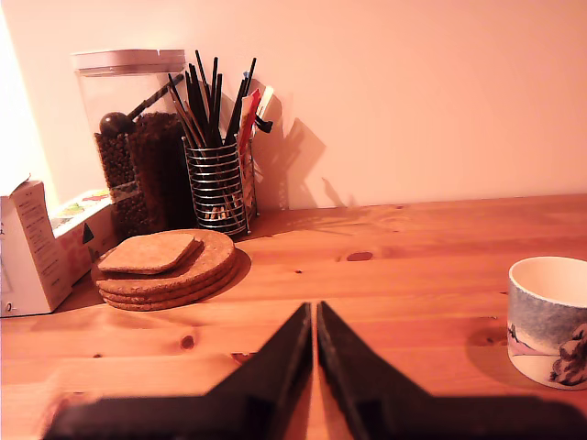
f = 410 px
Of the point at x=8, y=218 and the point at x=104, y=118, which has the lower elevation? the point at x=8, y=218
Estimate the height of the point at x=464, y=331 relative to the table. 0.0 cm
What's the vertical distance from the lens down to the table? 25.5 cm
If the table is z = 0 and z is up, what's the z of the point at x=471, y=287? 0.0 cm
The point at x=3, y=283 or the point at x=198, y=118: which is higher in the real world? the point at x=198, y=118
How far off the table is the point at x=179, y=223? 3.7 cm
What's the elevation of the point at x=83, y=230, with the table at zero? 7.4 cm
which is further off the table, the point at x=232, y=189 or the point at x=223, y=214 the point at x=232, y=189
